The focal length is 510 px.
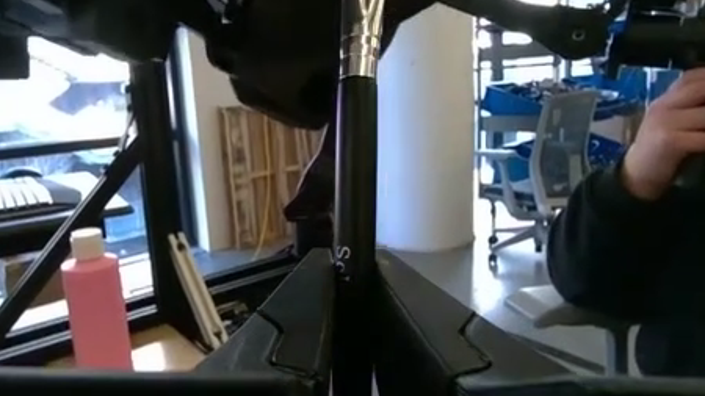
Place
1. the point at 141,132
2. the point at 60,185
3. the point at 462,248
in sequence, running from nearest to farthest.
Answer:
the point at 141,132
the point at 60,185
the point at 462,248

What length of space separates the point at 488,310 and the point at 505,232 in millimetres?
1069

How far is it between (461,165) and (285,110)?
3451 millimetres

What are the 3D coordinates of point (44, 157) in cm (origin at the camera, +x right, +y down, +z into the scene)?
(-196.5, -25.7, 302.7)

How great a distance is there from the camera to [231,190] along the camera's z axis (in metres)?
3.54

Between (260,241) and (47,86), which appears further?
(260,241)

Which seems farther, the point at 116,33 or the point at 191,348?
the point at 191,348

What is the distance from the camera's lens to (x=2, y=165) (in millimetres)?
2872

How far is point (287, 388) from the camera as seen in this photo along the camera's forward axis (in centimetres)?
3.5

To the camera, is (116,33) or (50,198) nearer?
(116,33)

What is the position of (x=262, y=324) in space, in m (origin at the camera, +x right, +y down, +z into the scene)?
(-0.013, 0.018, 0.070)

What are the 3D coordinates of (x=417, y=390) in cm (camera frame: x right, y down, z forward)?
(0.8, 2.6, 7.0)

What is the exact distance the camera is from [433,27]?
10.874 ft

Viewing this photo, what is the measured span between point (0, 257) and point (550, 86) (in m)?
3.58

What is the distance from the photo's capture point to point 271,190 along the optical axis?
145.94 inches

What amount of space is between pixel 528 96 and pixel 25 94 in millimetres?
3292

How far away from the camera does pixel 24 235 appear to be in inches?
33.95

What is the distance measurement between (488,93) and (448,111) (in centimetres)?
47.8

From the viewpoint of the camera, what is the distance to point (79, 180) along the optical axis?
47.42 inches

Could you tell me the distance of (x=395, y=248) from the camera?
364.1cm

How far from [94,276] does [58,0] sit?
1.131ft

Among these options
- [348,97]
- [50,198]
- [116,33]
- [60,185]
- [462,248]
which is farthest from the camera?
[462,248]

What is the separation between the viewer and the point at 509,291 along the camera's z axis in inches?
112.08
